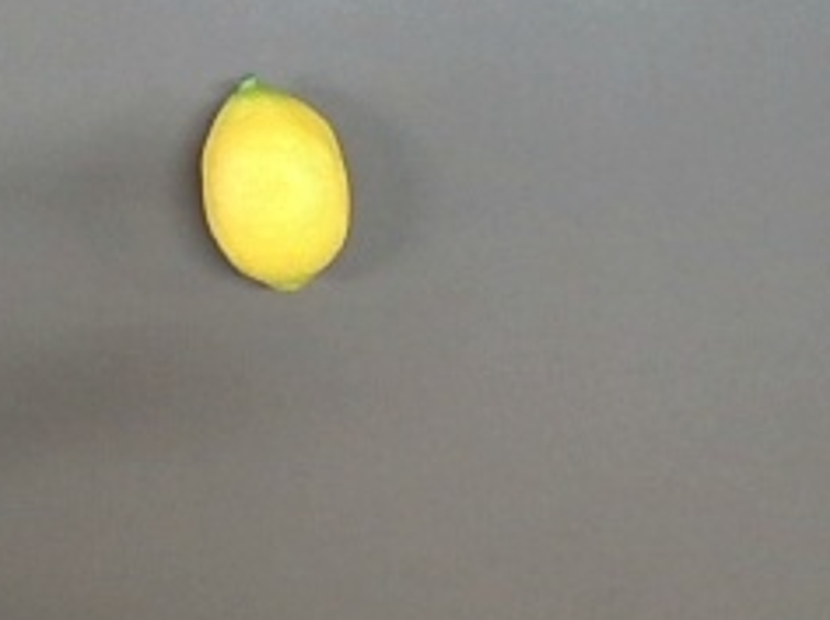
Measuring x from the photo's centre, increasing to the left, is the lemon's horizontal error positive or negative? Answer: positive
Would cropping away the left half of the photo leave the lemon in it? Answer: no
